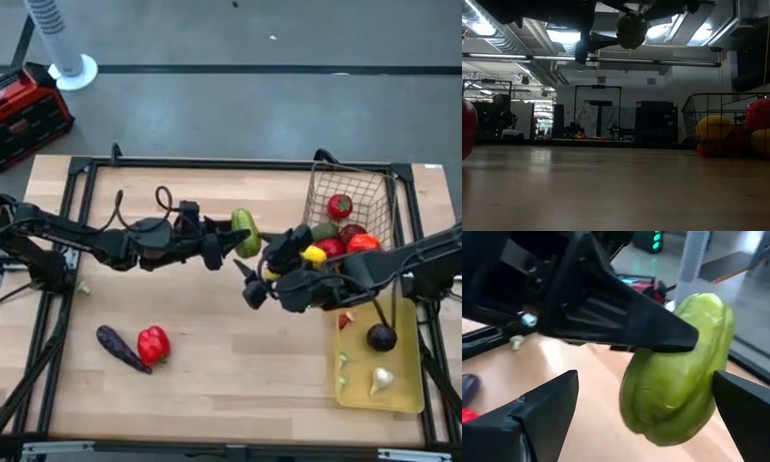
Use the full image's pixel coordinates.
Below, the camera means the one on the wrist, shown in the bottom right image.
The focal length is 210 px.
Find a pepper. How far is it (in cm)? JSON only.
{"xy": [679, 375], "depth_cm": 10.4}
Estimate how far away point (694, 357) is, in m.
0.11
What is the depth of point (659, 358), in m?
0.11
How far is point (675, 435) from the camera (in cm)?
11.4
